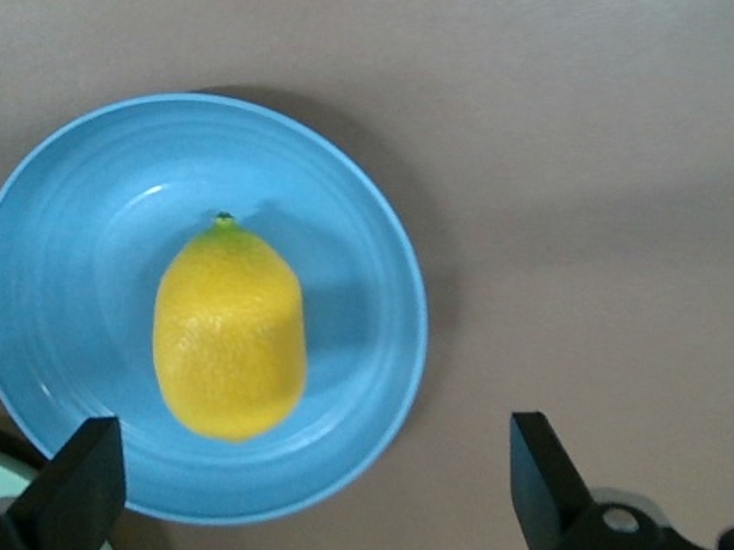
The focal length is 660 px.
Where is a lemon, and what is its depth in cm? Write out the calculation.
Position in the image: (230, 331)
Endpoints: (229, 215), (229, 441)
Size in pixels = 441 - 215 = 226 px
True size ≈ 8.9 cm
Depth = focal length · true size / size in pixels = 660 · 8.9 / 226 = 26.0 cm
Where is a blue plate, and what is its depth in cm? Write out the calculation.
Position in the image: (53, 285)
Endpoints: (6, 181), (396, 433)
Size in pixels = √((396 - 6)² + (433 - 181)²) = 464 px
True size ≈ 19.5 cm
Depth = focal length · true size / size in pixels = 660 · 19.5 / 464 = 27.7 cm
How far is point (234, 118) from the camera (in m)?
0.27
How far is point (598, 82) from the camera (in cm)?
27.3
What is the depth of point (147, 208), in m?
0.29
